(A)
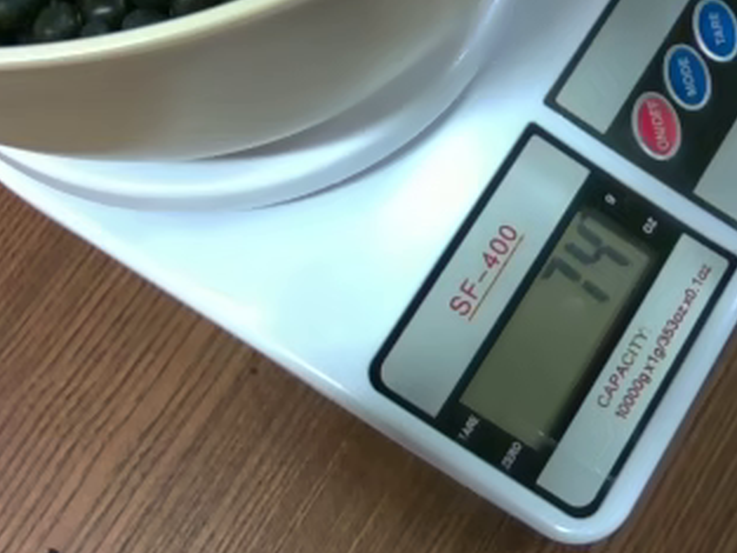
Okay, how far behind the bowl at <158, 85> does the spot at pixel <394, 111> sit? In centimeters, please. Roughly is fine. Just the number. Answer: 6
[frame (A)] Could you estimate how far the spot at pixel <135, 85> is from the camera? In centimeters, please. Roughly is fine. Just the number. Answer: 10
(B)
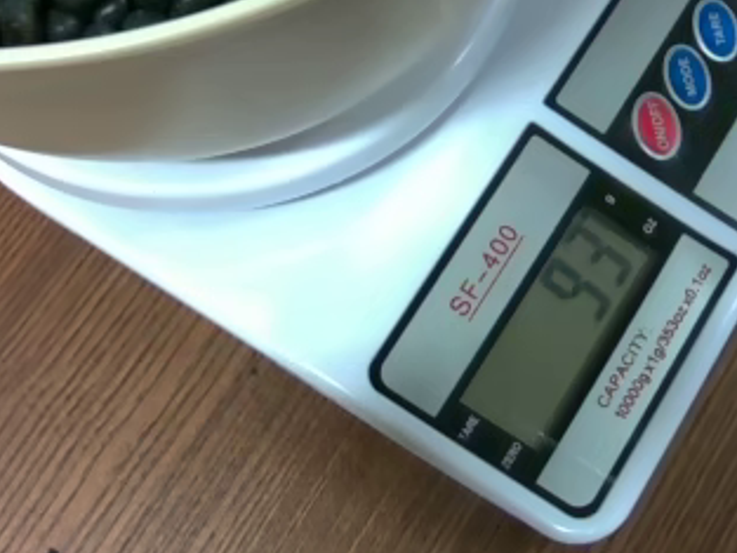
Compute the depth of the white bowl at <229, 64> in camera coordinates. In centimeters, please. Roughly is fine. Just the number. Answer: 10
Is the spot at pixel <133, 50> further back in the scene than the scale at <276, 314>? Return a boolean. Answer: False
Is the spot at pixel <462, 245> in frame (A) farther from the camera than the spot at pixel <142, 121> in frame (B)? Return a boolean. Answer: True
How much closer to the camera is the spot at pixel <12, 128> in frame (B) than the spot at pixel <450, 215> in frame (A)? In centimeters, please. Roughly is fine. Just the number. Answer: 5
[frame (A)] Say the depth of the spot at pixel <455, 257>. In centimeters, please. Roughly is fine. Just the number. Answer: 16
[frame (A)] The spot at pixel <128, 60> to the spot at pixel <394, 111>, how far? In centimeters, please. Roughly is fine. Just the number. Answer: 8
